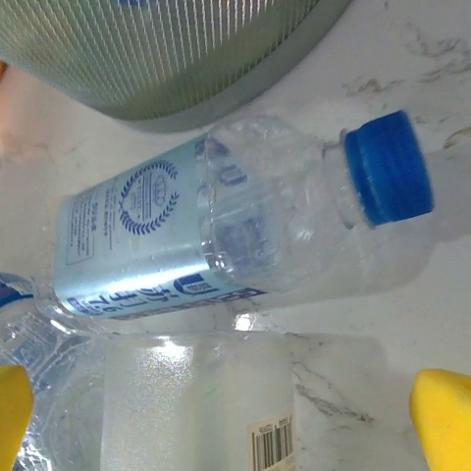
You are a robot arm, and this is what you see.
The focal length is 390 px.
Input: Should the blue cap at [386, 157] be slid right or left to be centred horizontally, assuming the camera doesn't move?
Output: left
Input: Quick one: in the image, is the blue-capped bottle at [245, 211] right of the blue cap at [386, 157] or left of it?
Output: left
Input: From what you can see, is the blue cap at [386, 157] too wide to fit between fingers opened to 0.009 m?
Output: Yes.
